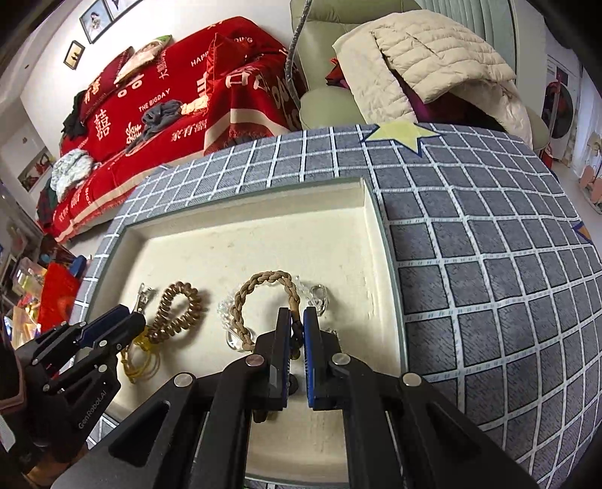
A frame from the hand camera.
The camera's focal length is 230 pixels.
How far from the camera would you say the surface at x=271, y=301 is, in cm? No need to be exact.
~17 centimeters

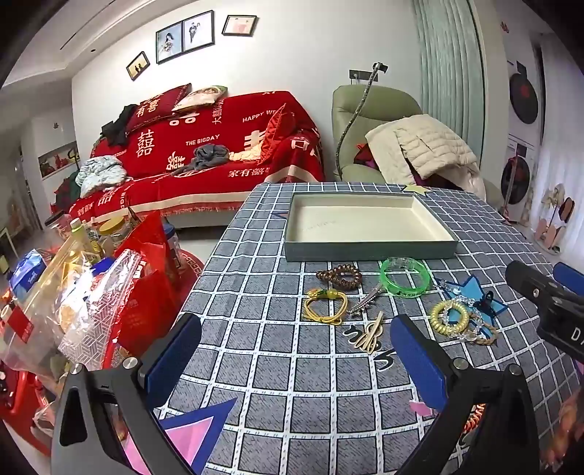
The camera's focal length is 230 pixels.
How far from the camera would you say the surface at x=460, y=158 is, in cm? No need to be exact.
~73 centimeters

